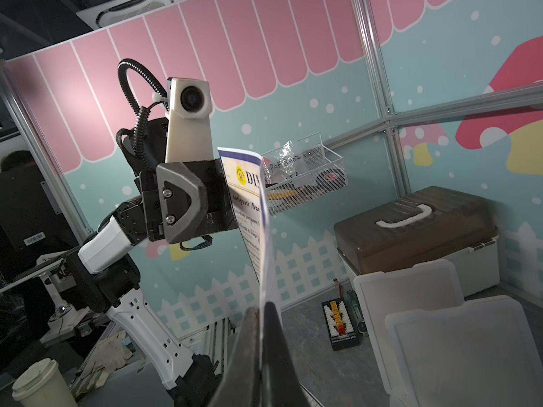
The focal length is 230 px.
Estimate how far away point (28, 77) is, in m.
0.638
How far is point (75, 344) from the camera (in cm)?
113.9
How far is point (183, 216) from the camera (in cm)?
20.1
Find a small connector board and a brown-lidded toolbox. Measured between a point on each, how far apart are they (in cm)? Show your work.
Small connector board: at (344, 338), depth: about 57.2 cm
Brown-lidded toolbox: at (411, 231), depth: about 53.5 cm
Offset in the image plane: about 28.8 cm
Depth offset = 57.2 - 53.5 = 3.7 cm
Distance = sqrt(offset in the image plane^2 + depth offset^2) = sqrt(28.8^2 + 3.7^2) = 29.0 cm
